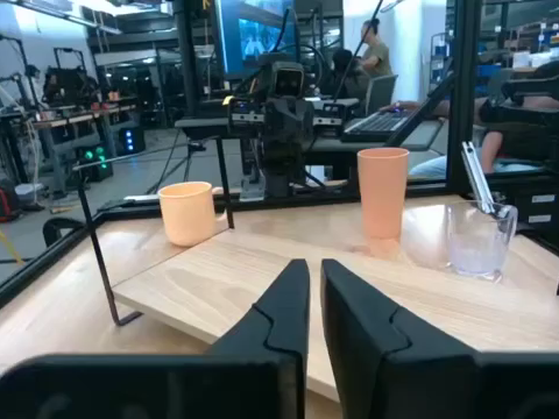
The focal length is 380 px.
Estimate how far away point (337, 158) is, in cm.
103.8
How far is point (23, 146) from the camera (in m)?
4.143
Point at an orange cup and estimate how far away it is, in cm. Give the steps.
Pixel: (382, 162)
Opposite edges: (361, 193), (404, 193)
Size in pixels = 404 - 361 = 43 px
Actual size ≈ 6.4 cm
Depth = focal length · actual size / size in pixels = 380 · 6.4 / 43 = 56.6 cm
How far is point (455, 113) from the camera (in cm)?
72.8
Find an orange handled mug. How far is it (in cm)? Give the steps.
Pixel: (185, 198)
Opposite edges: (163, 218), (214, 209)
Size in pixels = √((214 - 163)² + (218 - 209)²) = 52 px
Actual size ≈ 7.9 cm
Depth = focal length · actual size / size in pixels = 380 · 7.9 / 52 = 57.7 cm
